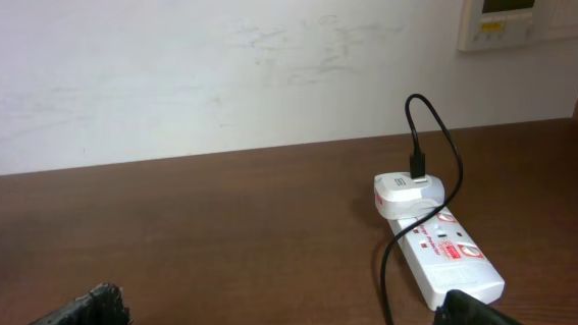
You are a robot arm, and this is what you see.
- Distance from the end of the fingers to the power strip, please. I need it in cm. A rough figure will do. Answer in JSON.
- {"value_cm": 25}
